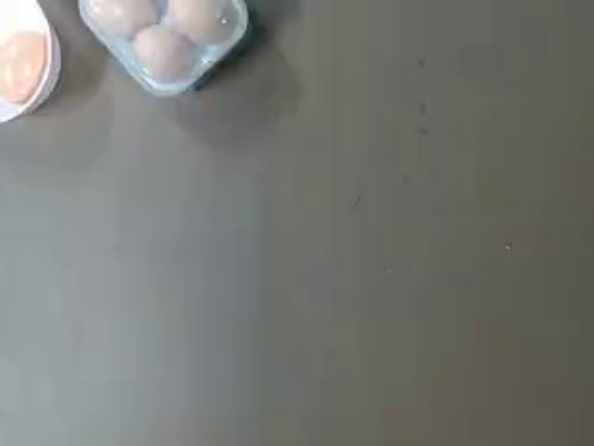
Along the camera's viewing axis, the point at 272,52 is 24.3 inches out.
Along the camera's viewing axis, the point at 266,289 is 24.6 inches out.
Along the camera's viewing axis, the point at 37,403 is 25.7 inches out.
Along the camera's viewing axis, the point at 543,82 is 23.3 inches out.
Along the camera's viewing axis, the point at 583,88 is 23.2 inches out.
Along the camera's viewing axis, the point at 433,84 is 23.8 inches out.
